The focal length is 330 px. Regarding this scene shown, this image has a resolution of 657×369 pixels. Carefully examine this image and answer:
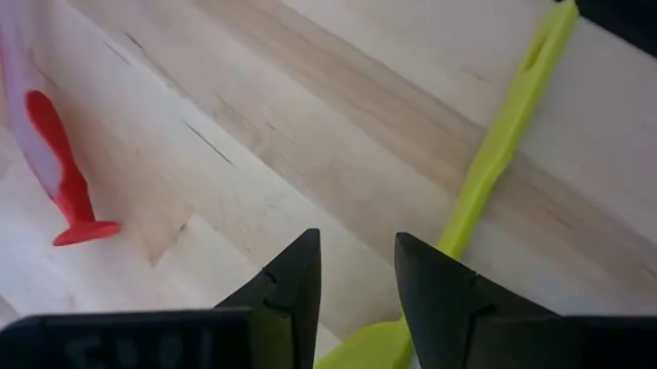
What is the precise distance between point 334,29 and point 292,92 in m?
0.038

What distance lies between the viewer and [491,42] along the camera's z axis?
15.3cm

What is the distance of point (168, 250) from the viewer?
188 millimetres

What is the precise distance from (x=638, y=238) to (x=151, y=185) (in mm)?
241

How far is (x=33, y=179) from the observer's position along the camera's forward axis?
0.685ft

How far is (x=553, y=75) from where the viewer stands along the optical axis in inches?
5.83

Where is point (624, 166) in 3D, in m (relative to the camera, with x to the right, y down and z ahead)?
(0.127, -0.009, 0.142)

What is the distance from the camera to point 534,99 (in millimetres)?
137

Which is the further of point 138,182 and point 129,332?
point 138,182

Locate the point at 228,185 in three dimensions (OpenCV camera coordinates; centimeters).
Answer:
(-5.6, -0.2, 18.0)

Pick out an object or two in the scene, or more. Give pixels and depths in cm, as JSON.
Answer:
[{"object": "yellow-green brush", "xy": [493, 163], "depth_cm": 13.7}]

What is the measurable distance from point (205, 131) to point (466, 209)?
140 mm

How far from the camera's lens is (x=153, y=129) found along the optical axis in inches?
7.50

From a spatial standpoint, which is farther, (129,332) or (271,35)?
(271,35)

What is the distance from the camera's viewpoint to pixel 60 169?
0.182 meters

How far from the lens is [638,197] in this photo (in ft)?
0.463

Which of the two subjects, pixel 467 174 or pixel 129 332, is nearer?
pixel 129 332

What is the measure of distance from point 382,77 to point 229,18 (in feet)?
0.299
